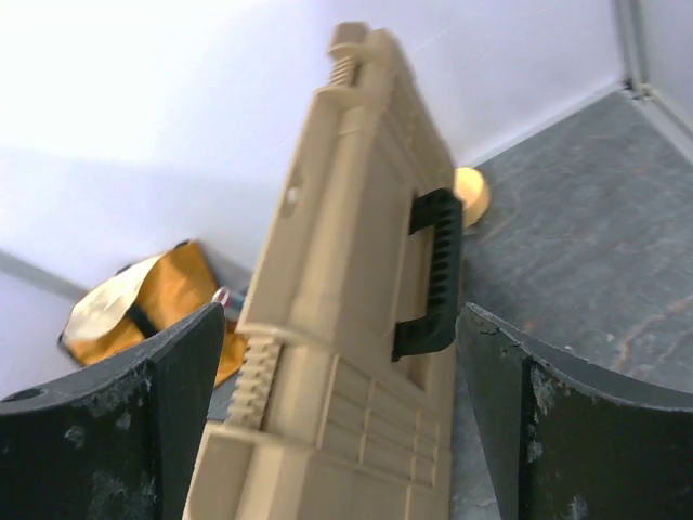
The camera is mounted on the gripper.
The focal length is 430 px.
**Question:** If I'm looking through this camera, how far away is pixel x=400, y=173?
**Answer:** 36.2cm

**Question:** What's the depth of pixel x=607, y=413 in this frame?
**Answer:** 6.6cm

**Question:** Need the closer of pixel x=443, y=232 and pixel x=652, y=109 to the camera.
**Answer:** pixel x=443, y=232

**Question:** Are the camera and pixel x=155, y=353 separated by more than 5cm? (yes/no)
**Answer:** yes

